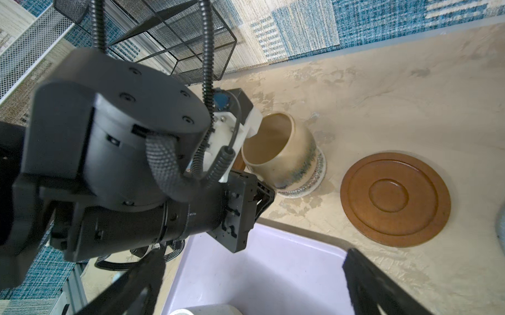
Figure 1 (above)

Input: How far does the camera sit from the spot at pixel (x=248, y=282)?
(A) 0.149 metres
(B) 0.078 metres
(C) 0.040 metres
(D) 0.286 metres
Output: D
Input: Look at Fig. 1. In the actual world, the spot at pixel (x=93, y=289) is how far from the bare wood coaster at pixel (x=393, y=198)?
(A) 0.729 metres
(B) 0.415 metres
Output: A
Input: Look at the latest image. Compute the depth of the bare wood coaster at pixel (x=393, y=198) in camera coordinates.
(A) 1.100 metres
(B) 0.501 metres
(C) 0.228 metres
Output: C
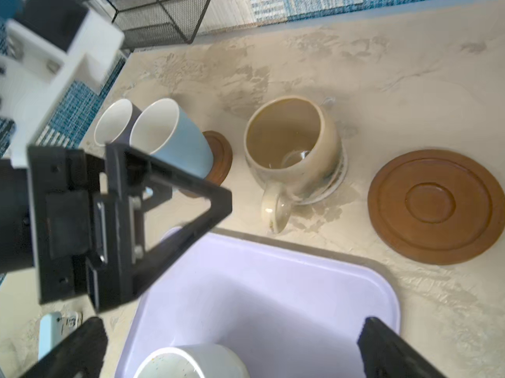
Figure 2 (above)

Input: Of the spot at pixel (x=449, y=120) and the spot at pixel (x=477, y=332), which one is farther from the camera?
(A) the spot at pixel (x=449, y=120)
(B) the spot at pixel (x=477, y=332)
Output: A
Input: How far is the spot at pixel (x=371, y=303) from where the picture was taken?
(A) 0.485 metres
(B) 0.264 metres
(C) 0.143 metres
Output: B
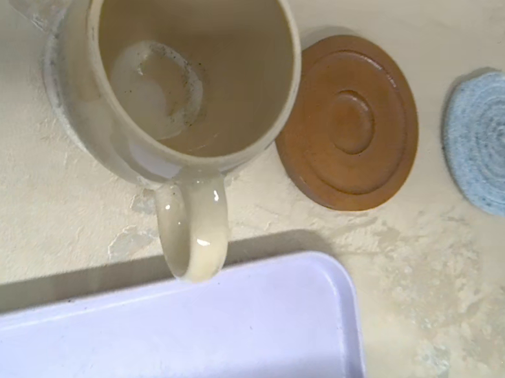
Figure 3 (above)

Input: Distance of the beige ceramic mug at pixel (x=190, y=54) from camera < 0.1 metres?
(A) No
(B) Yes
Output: A
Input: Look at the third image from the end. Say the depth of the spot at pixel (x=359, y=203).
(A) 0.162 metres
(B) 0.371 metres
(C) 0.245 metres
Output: C
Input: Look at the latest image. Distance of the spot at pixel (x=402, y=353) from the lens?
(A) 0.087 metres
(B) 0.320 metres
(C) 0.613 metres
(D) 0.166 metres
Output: B
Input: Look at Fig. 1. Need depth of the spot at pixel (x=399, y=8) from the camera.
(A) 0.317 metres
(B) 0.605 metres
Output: A
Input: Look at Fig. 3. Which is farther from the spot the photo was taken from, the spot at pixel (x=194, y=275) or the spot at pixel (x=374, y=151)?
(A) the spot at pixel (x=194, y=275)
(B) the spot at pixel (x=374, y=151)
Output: B
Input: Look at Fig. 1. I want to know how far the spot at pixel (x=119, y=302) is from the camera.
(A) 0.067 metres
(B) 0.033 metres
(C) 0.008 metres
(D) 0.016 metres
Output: A
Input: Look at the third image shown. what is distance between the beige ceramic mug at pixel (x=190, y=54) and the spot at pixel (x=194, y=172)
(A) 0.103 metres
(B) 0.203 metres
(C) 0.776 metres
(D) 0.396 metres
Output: A
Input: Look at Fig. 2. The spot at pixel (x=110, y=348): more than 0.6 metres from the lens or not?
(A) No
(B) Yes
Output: A
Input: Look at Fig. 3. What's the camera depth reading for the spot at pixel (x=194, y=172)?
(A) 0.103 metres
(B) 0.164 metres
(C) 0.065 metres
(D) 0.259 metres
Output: B
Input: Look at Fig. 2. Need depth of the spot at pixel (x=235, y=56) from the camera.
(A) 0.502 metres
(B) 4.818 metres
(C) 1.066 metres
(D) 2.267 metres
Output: A
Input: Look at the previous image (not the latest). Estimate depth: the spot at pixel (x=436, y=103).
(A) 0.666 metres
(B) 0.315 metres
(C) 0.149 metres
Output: B
